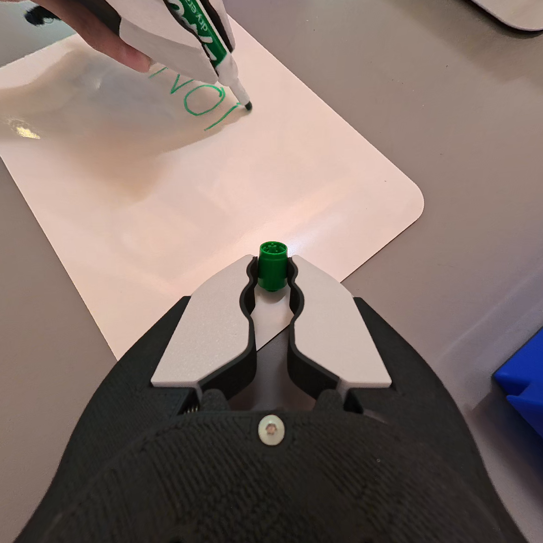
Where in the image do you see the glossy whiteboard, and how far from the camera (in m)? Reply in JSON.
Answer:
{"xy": [264, 188], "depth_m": 0.168}

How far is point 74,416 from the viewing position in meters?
0.128

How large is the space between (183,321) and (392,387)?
0.070m

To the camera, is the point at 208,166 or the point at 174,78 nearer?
the point at 208,166

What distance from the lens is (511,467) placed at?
123 millimetres

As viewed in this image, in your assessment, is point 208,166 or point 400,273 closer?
point 400,273

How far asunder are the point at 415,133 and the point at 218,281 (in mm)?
198

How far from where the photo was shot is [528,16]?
21.6cm

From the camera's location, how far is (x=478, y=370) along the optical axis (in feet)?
0.445

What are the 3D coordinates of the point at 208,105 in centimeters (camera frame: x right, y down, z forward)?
(-5.2, -13.7, 18.9)

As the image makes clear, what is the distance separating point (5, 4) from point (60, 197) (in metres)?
0.238

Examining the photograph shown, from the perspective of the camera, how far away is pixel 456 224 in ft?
0.530

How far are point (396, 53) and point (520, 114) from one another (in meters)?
0.117

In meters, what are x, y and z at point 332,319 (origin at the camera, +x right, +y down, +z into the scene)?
(0.023, 0.018, 0.084)

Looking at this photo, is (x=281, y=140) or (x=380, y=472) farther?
(x=281, y=140)

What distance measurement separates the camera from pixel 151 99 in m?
0.190

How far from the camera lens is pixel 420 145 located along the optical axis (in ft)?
0.591

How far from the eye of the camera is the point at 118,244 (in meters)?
0.155
